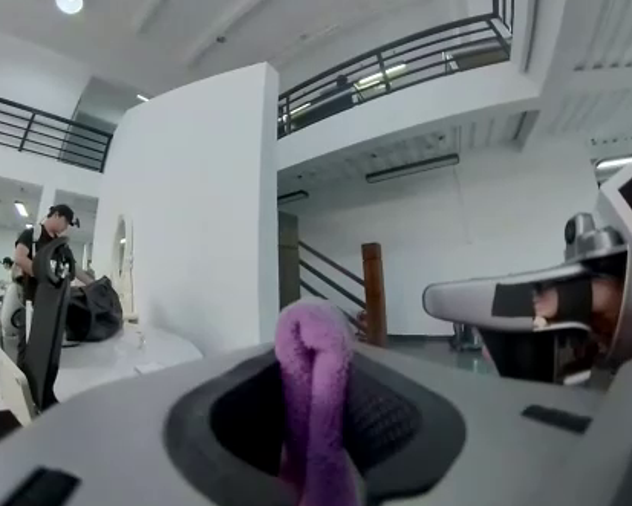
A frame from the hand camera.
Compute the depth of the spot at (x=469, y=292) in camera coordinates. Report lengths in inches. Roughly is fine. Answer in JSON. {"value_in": 6}
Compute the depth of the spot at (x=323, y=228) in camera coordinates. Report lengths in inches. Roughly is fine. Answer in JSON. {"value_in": 145}
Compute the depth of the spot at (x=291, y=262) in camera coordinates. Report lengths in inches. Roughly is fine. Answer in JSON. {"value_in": 35}
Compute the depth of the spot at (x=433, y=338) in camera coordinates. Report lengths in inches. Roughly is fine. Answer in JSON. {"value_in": 110}
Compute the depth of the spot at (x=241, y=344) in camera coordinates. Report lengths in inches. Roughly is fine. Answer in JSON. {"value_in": 31}
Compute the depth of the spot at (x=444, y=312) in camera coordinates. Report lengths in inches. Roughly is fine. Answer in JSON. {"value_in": 6}
